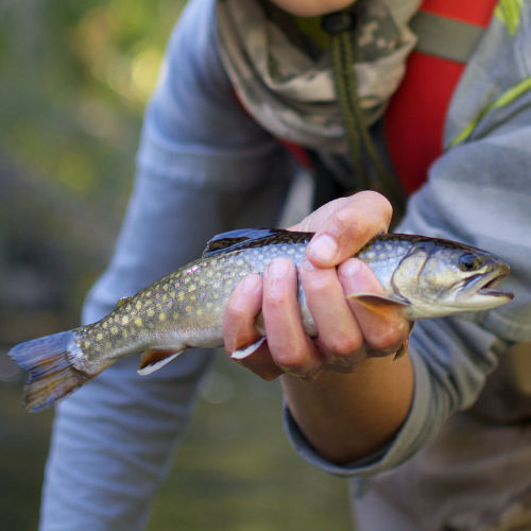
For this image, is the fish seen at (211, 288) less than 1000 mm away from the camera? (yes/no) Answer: yes
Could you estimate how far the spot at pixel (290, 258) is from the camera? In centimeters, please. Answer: 52
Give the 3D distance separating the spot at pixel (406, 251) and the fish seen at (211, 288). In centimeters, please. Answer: 9
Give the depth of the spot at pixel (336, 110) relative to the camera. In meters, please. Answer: 0.65
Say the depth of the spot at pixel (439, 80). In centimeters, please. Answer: 61
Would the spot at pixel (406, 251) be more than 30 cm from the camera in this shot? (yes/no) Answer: yes
